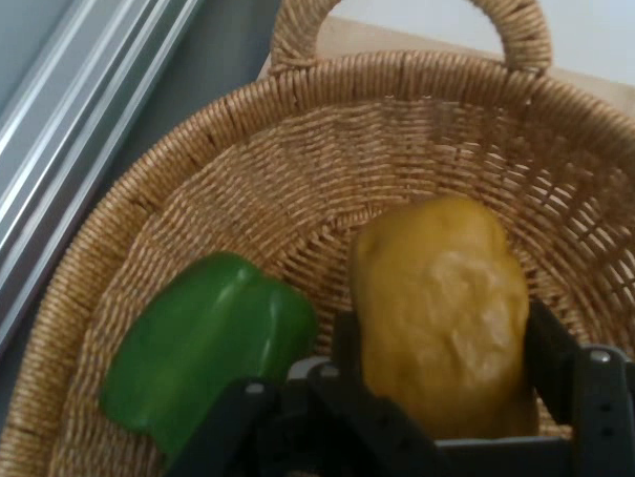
At which pixel can you see a woven wicker basket, and how far away, in cm? (429, 118), 27.3 cm
Find a lumpy yellow potato and give the pixel. (440, 297)
